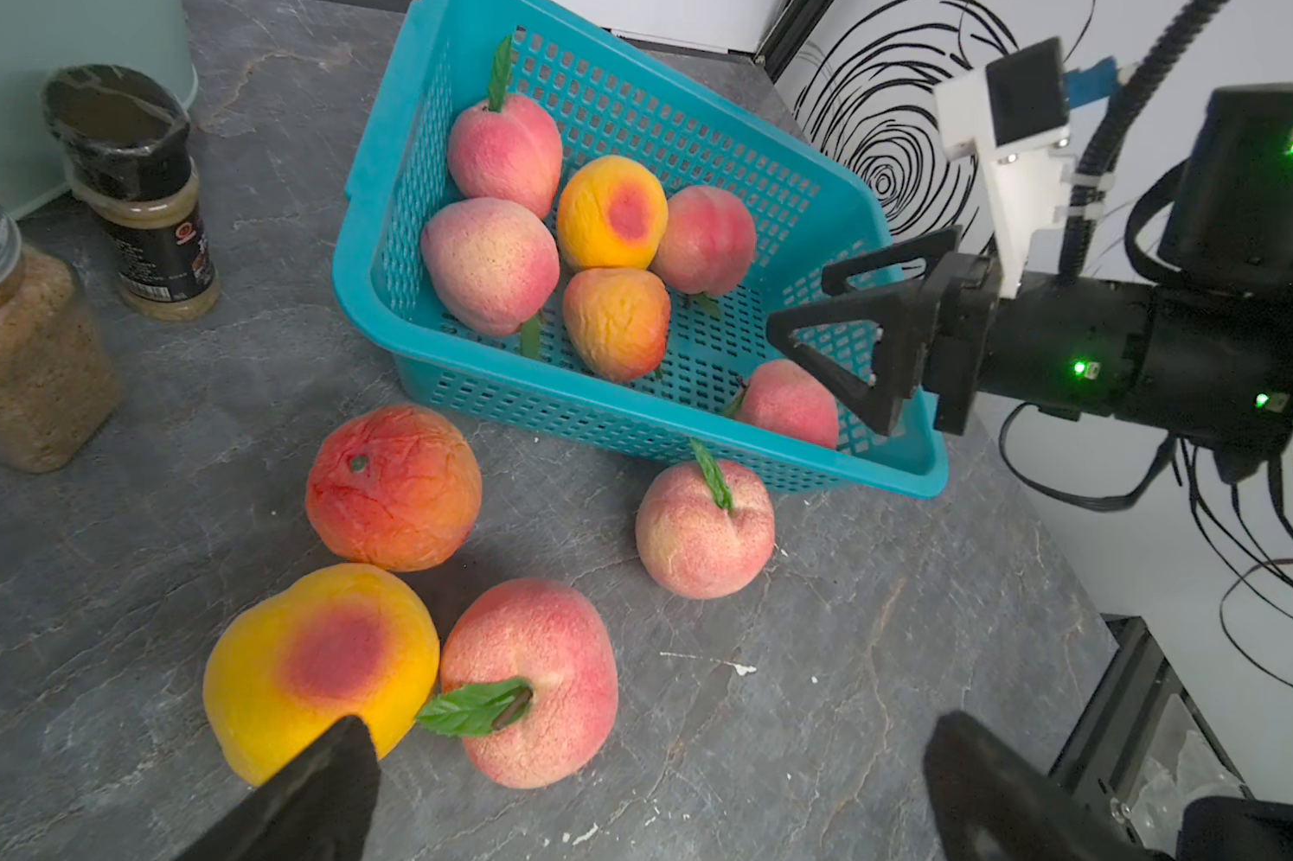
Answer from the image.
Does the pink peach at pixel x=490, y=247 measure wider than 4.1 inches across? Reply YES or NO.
NO
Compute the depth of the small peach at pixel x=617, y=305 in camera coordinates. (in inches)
~13.5 inches
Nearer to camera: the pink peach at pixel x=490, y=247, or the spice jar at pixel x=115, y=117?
the spice jar
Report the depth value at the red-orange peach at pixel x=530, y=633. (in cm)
~23.8 centimetres
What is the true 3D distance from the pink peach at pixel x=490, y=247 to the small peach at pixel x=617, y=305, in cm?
~7.8 centimetres
